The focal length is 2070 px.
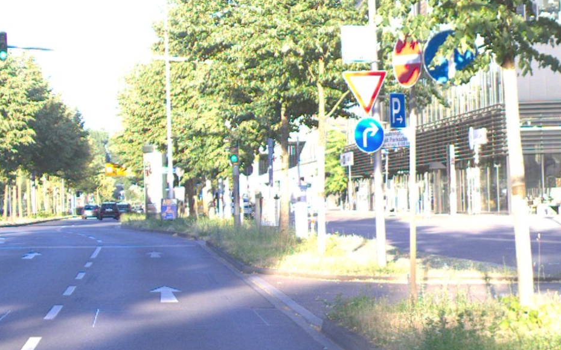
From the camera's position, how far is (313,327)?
75.1ft

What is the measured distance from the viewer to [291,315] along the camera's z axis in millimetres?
25345

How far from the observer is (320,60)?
38369 millimetres

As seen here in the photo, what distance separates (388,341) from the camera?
18.6 m

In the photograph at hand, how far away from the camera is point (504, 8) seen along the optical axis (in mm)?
18122

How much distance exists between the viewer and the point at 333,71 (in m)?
39.3

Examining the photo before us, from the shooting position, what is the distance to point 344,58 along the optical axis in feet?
129

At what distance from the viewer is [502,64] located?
1854 centimetres

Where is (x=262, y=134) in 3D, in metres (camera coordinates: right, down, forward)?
(-0.48, -1.11, 56.86)

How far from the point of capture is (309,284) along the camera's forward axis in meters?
32.0
